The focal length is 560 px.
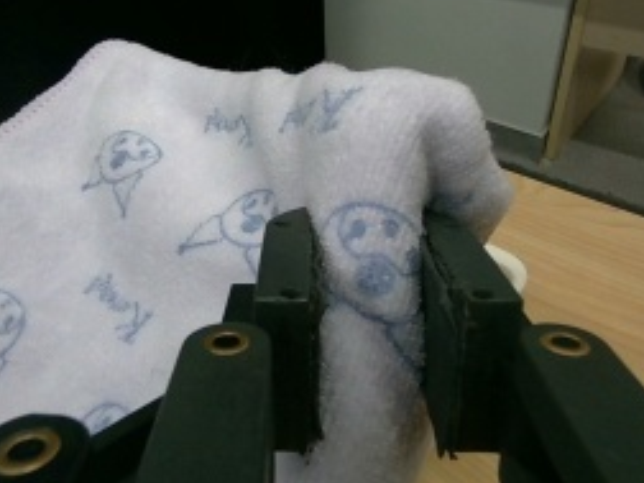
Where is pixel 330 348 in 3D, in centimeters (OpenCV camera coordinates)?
(0.1, 1.7, 8.7)

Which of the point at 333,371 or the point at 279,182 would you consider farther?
the point at 279,182

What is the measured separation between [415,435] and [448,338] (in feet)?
0.067

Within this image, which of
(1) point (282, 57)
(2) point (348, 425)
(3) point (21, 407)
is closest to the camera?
(2) point (348, 425)

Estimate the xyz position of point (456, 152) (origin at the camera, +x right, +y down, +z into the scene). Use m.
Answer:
(0.024, -0.016, 0.097)

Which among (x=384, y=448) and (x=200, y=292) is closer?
(x=384, y=448)

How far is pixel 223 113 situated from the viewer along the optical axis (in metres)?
0.152

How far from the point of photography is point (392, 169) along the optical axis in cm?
9.3

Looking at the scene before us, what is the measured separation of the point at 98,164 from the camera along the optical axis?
5.98 inches

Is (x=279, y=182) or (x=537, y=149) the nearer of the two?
(x=279, y=182)

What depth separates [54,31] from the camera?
0.983 m

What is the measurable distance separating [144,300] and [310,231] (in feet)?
0.150

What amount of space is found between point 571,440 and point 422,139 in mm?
55

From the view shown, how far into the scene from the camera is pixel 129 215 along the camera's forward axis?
0.134 meters

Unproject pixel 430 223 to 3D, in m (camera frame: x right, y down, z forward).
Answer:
(0.019, -0.003, 0.098)

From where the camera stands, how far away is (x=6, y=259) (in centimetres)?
13.6

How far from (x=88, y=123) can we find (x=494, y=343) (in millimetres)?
140

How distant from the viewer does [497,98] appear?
143.5cm

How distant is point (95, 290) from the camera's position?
12.5 cm

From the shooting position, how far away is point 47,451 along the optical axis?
56 mm

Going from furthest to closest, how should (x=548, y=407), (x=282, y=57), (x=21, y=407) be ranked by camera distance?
(x=282, y=57)
(x=21, y=407)
(x=548, y=407)

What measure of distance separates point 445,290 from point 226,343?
1.27 inches

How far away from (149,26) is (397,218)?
1184 millimetres
